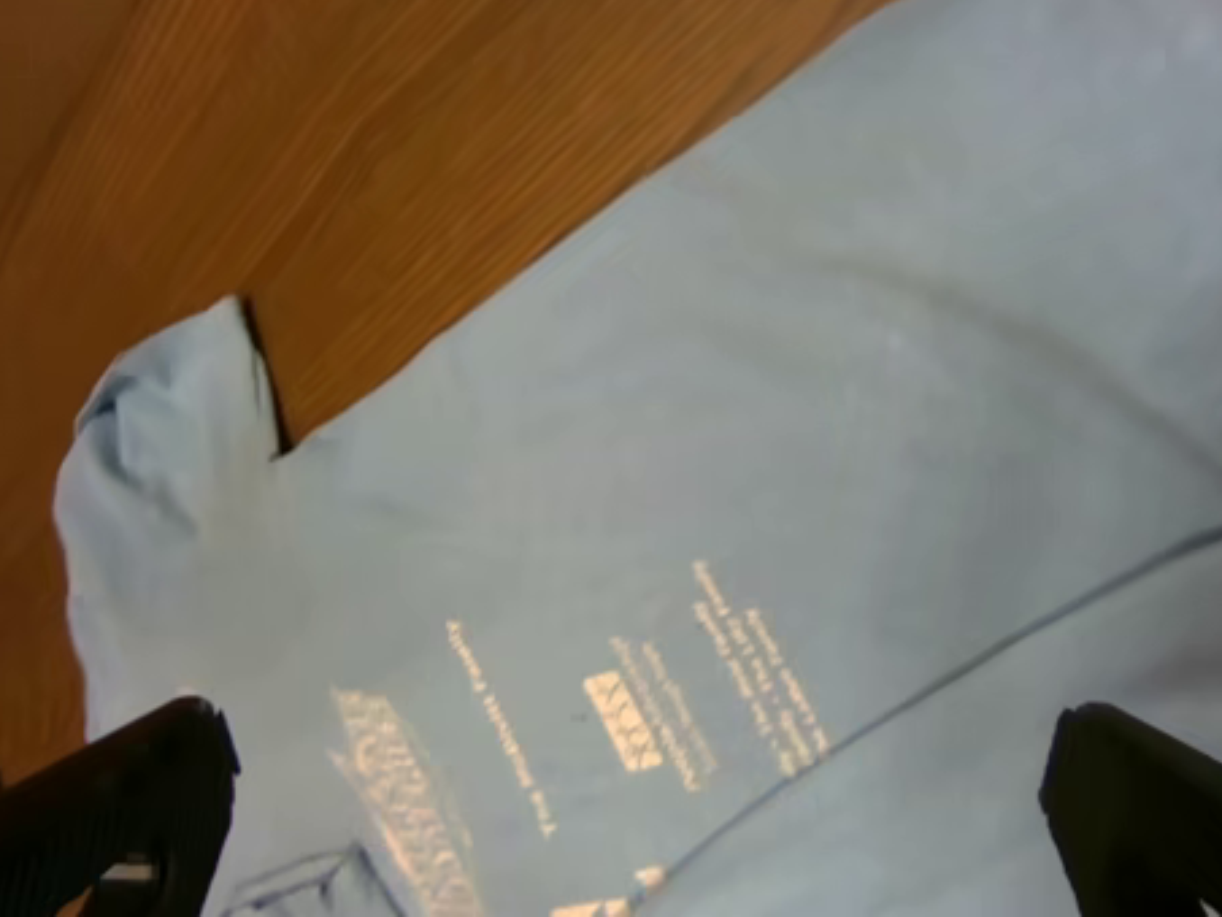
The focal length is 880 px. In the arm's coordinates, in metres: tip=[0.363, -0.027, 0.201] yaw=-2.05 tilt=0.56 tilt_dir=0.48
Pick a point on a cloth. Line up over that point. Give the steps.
Cloth: pixel (917, 407)
Where the gripper would land: (938, 468)
Error right in the image ≈ -0.007 m
Error up in the image ≈ 0.019 m
Image right, in the arm's axes = (cos(yaw), sin(yaw)) = (cos(-2.05), sin(-2.05)) = (-0.461, -0.887)
Image up, in the arm's axes = (-sin(yaw), cos(yaw)) = (0.887, -0.461)
Move = error right × image right + error up × image up = -0.007 × (-0.461, -0.887) + 0.019 × (0.887, -0.461) = (0.020, -0.003) m
Goal = tip + move = (0.363, -0.027) + (0.020, -0.003) = (0.383, -0.030) m
Distance to move = √(0.020² + (-0.003)²) = 0.02022 m
Lined up before moving (within 0.02 m)? 0.02022 ≥ 0.02, so no
